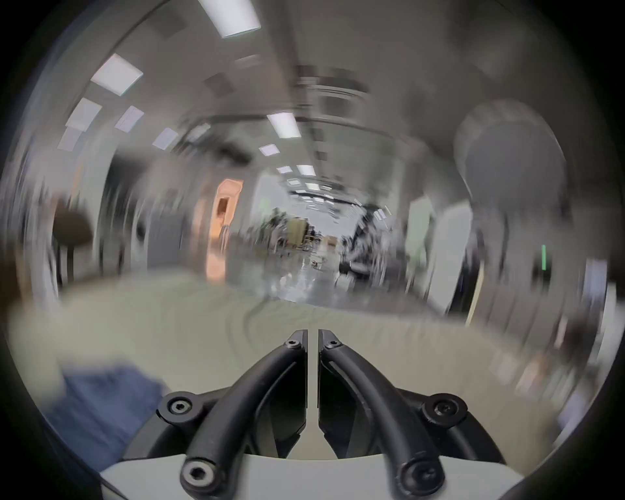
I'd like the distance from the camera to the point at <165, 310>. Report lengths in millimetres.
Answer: Approx. 465 mm.
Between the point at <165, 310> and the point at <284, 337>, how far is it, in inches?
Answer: Approx. 16.5 in.
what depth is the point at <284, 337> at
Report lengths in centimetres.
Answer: Approx. 58.3 cm.
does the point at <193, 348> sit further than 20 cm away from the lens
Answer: Yes.
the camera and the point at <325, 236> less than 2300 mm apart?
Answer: No.
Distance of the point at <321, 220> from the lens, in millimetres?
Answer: Approx. 4283 mm.
